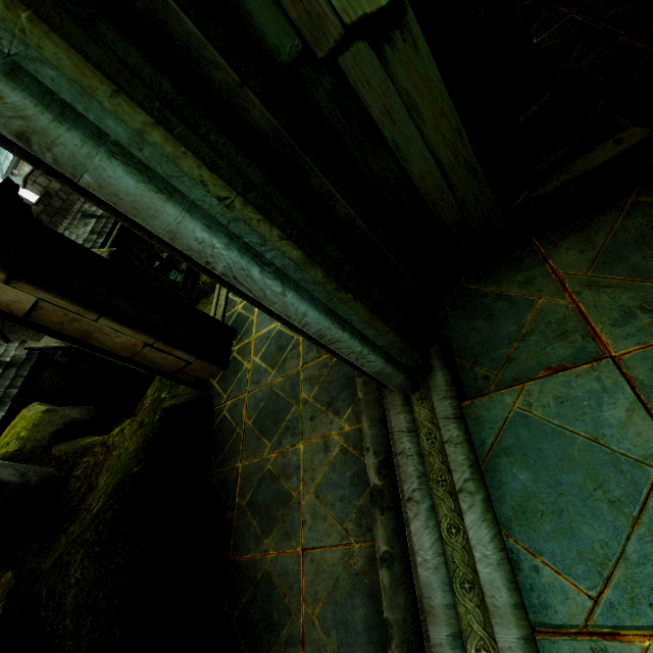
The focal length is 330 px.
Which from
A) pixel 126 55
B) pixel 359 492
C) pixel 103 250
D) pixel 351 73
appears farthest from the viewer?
pixel 103 250

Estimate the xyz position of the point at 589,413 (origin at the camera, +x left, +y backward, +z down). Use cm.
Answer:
(-134, -167, 45)

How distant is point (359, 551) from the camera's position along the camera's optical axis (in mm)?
2629

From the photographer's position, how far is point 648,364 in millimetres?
1636

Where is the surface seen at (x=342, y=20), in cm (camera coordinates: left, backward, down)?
(-7, -135, -127)

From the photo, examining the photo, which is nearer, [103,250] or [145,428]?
[145,428]

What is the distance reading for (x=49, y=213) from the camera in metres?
14.4

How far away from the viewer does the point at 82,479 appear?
4.95 metres

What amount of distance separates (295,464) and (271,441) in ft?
1.69

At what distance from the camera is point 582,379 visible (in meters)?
1.75

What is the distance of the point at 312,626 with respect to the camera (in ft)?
8.51

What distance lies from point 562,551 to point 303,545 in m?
2.17

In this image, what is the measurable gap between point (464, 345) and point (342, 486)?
170cm

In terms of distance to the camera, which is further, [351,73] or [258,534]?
[258,534]

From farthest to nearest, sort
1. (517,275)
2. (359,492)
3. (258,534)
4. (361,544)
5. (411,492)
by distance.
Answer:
1. (258,534)
2. (359,492)
3. (361,544)
4. (517,275)
5. (411,492)

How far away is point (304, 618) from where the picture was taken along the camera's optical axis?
266cm

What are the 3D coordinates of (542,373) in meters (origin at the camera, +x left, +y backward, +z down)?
(-1.28, -1.94, 0.28)

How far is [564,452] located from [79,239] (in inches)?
706

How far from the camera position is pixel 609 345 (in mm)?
1771

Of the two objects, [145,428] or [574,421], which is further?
[145,428]

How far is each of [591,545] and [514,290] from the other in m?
1.48

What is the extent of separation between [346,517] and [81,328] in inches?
157

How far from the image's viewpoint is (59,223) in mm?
14469
